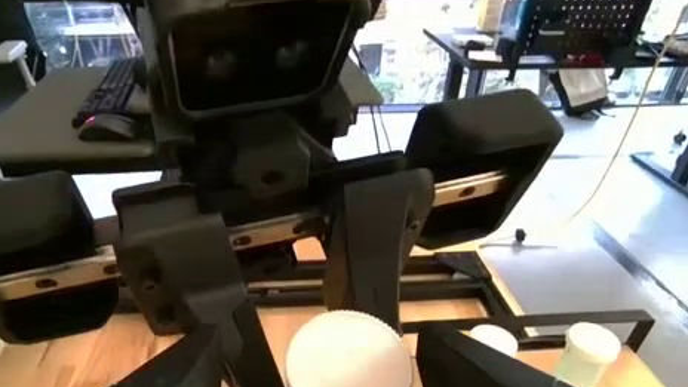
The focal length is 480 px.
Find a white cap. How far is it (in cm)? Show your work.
Position in the image: (350, 377)
Edges: (285, 375), (411, 375)
Span in pixels = 411 - 285 = 126 px
Actual span ≈ 2.6 cm
Distance = focal length × actual span / span in pixels = 480 × 2.6 / 126 = 9.9 cm
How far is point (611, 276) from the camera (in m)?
2.072
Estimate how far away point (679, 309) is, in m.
1.897
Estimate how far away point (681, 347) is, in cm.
172.5
